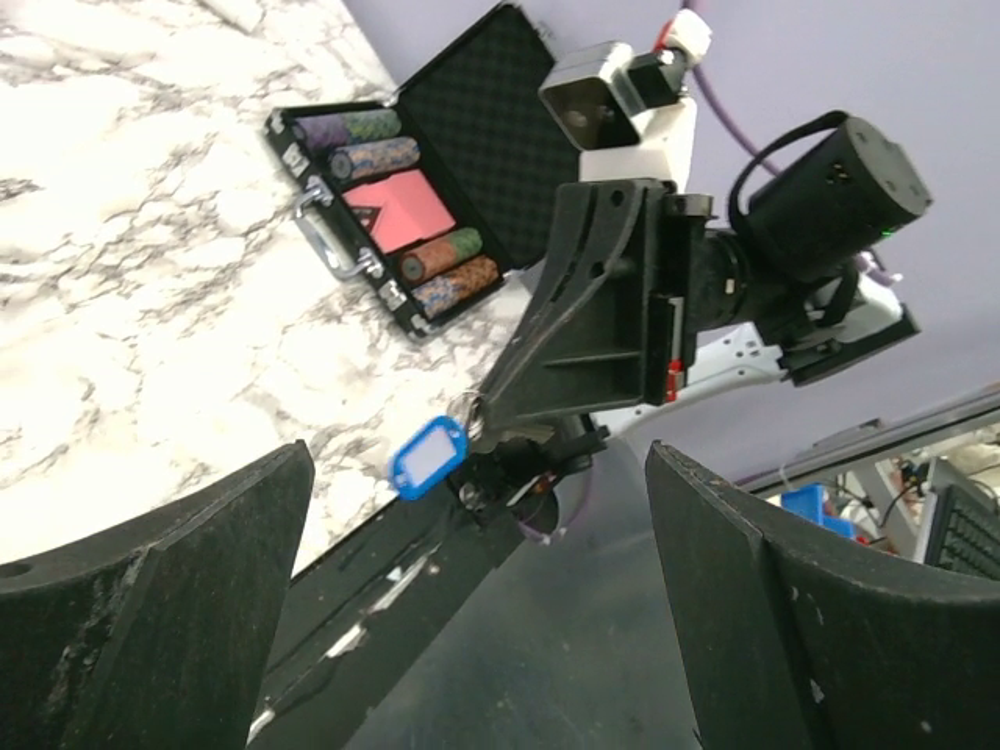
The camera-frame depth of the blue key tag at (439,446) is 25 cm.
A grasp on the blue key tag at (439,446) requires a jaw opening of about 2 cm.
